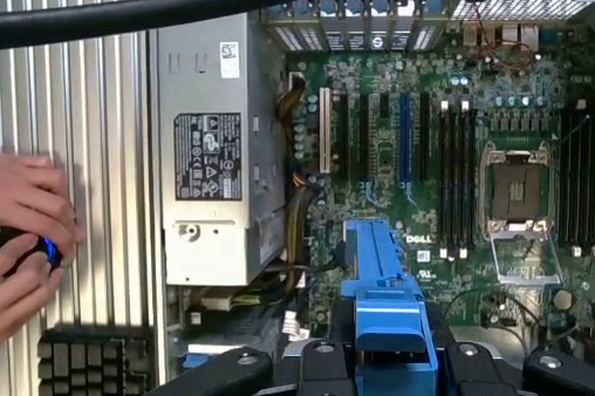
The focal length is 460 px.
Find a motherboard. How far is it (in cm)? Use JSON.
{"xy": [463, 144], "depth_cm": 47.5}
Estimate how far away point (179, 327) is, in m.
0.370
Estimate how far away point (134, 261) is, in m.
0.524
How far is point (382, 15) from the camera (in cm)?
36.2
